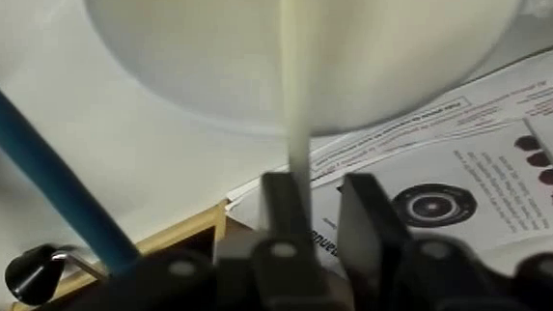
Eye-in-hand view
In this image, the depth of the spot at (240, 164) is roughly 0.39m.
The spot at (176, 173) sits 0.40m from the camera.
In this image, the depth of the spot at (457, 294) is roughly 0.12m.
